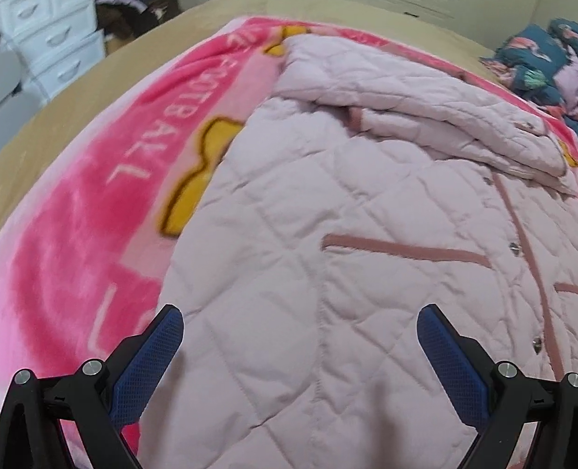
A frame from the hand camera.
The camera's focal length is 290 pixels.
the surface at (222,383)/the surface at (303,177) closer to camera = The surface at (222,383).
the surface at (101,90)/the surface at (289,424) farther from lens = The surface at (101,90).
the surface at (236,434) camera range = 109 mm.
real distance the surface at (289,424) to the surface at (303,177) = 180 mm.
